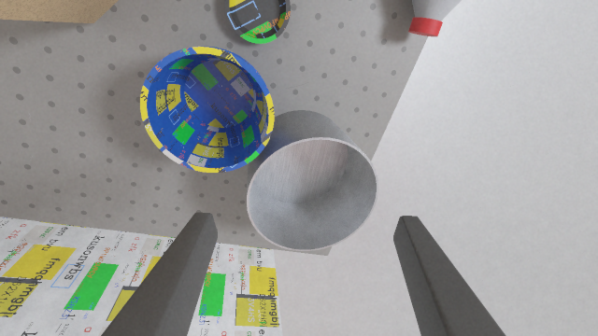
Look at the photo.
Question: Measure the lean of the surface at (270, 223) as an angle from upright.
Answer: 0 degrees

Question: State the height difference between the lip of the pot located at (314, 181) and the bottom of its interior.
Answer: 9.1cm

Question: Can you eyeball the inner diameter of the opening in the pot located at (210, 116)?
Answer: 9.8cm

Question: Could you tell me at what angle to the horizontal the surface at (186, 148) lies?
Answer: 86 degrees

